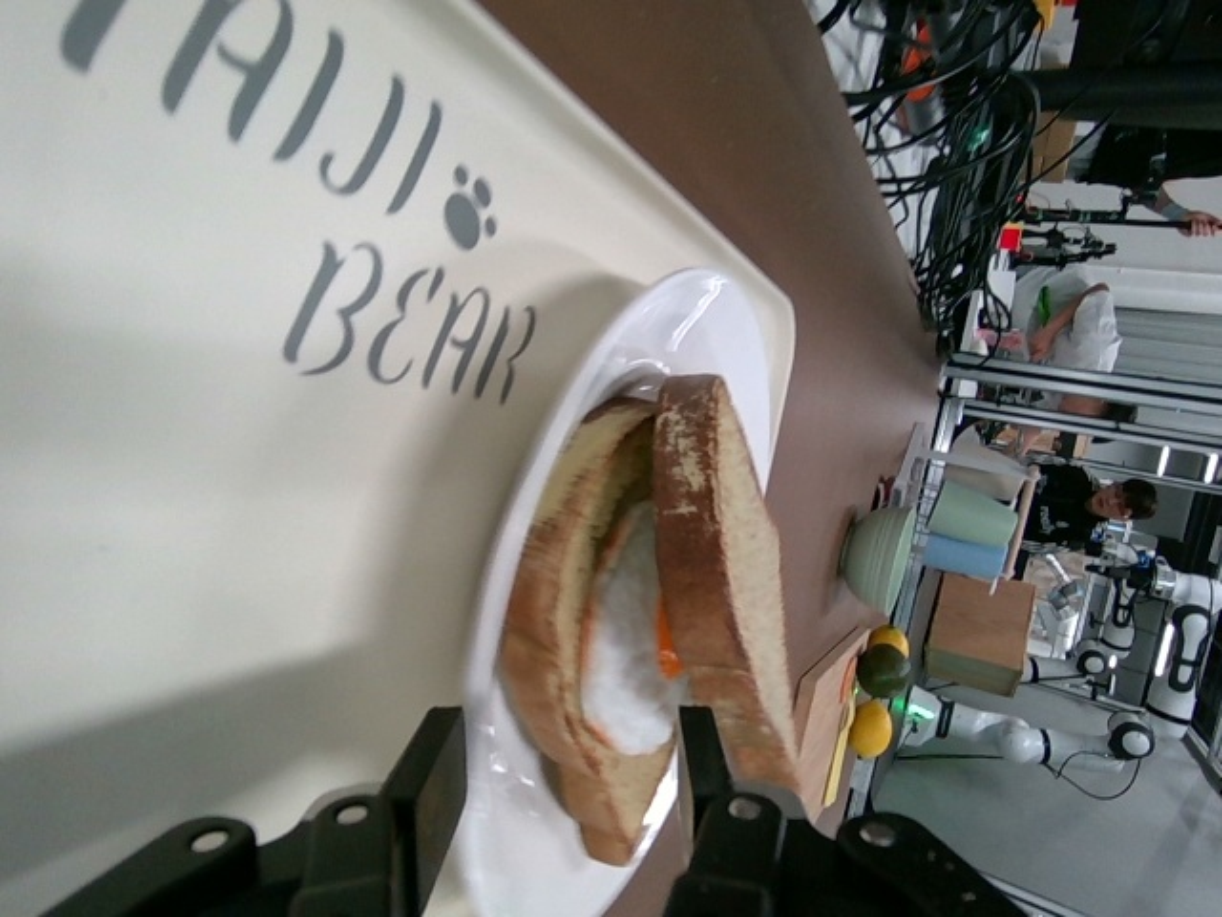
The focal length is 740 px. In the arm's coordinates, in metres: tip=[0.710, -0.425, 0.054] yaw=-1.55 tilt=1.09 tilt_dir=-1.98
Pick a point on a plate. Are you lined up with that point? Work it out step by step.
Plate: at (524, 864)
Spot straight below the gripper: (461, 698)
Gap right in the image: about 0.022 m
Gap up in the image: about -0.094 m
Image right, in the arm's axes = (cos(yaw), sin(yaw)) = (cos(-1.55), sin(-1.55)) = (0.021, -1.000)
Image up, in the arm's axes = (-sin(yaw), cos(yaw)) = (1.000, 0.021)
Move = gap right * image right + gap up * image up = 0.022 * (0.021, -1.000) + (-0.094) * (1.000, 0.021) = (-0.094, -0.024) m
Goal = tip + move = (0.710, -0.425) + (-0.094, -0.024) = (0.616, -0.449) m
Distance to move = sqrt((-0.094)^2 + (-0.024)^2) = 0.097 m
Lined up (within 0.02 m)? 0.097 >= 0.02, so no
